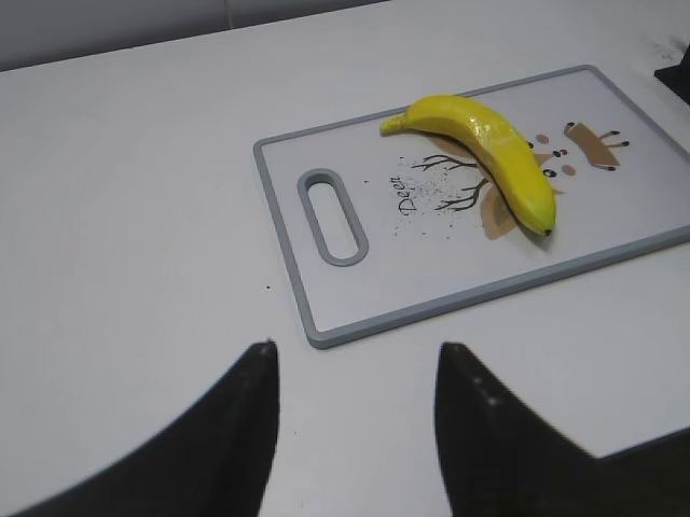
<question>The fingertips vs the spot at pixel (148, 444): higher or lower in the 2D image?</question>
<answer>higher</answer>
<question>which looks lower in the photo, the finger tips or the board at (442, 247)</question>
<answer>the finger tips</answer>
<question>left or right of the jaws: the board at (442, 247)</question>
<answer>right</answer>
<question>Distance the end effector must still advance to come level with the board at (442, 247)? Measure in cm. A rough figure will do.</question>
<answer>approx. 29 cm</answer>
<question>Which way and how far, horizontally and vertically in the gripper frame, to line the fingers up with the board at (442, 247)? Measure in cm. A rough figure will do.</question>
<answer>7 cm to the right, then 8 cm down</answer>
